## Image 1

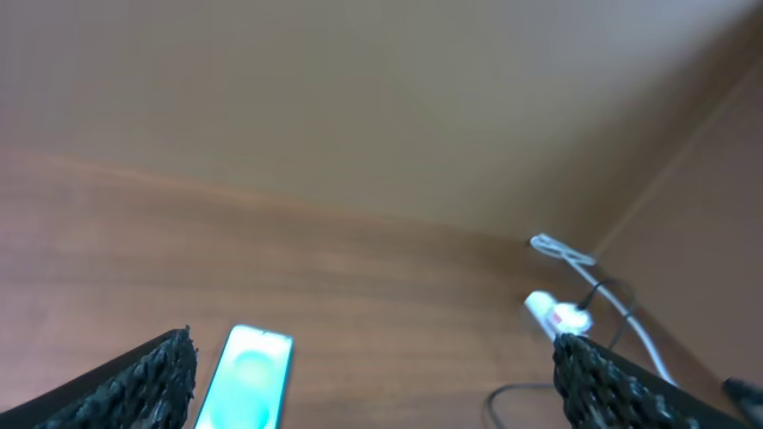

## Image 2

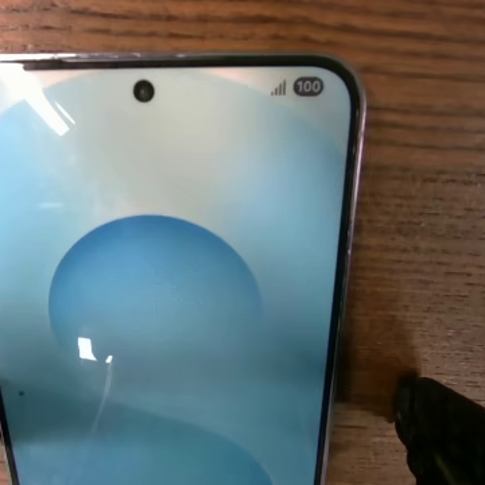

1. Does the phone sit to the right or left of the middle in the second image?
left
